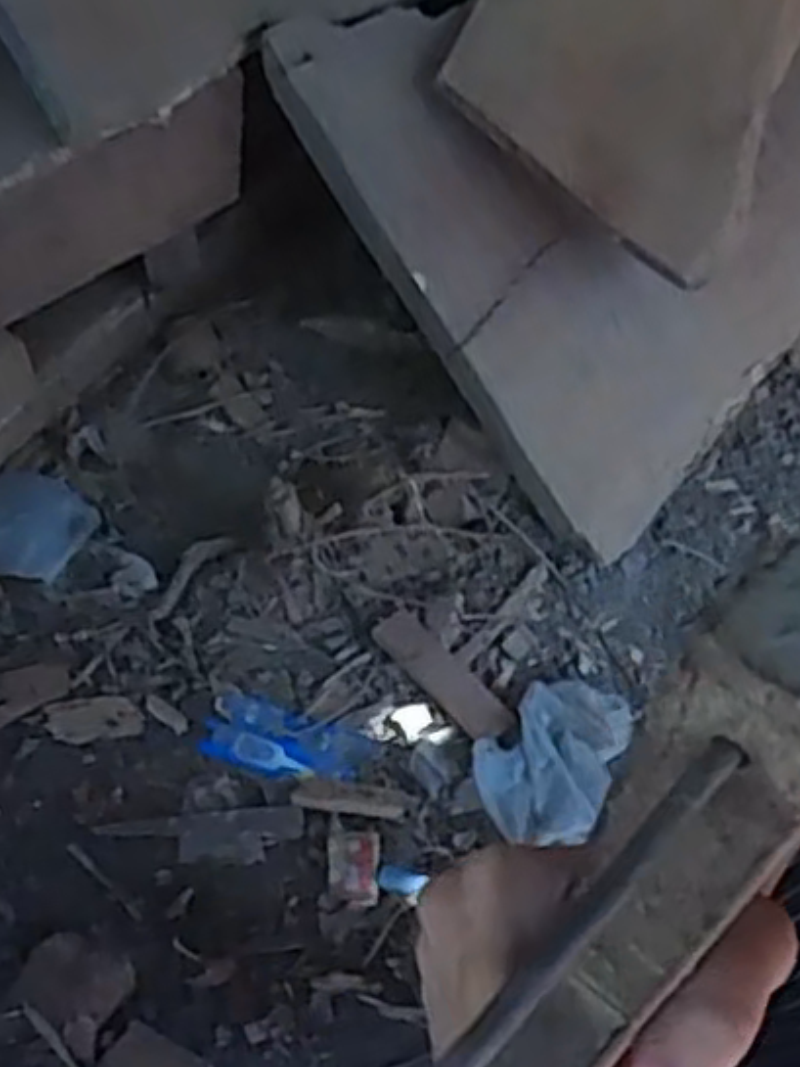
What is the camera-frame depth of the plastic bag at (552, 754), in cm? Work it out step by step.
Opposite edges: (556, 681), (554, 847)
Actual span parallel to the image plane ≈ 18.6 cm
Span in the image = √((556 - 554)² + (847 - 681)²) = 166 px
Focal length ≈ 1220 px
Distance from the camera = focal length × actual span / span in the image = 1220 × 18.6 / 166 = 136.7 cm
